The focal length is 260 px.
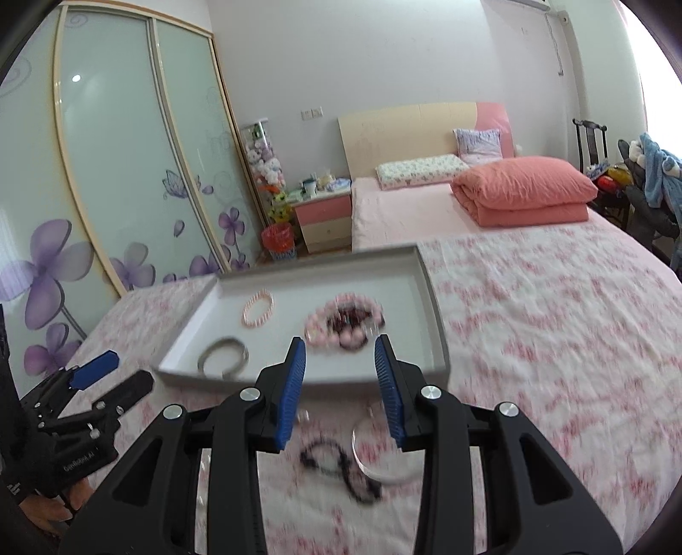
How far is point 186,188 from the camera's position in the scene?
53.29 inches

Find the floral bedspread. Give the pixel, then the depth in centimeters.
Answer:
(554, 324), 20.8 centimeters

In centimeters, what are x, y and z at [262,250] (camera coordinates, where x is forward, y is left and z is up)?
(228.6, 69.7, 23.7)

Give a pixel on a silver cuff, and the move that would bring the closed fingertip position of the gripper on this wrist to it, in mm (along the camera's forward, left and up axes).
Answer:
(223, 357), offset (155, 142, -60)

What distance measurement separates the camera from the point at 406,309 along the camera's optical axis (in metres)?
0.290

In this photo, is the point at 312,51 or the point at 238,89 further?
the point at 238,89

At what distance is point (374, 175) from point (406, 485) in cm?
214.3

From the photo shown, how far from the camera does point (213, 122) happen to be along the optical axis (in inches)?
63.05

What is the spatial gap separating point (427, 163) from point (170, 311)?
185.1cm

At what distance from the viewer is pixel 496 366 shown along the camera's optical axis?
0.197m

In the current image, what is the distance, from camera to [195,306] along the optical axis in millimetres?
349

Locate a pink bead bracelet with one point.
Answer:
[341,324]

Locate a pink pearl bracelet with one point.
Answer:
[258,308]

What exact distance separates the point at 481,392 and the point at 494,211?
1.028 meters

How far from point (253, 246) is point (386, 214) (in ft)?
4.085

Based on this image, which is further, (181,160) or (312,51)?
(312,51)

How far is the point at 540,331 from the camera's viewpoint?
0.684 feet

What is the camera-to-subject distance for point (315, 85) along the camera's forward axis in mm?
1729

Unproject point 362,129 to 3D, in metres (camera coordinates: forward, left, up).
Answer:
(1.858, -0.172, 1.173)

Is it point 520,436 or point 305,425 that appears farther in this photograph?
point 305,425

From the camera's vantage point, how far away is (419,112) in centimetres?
173.7
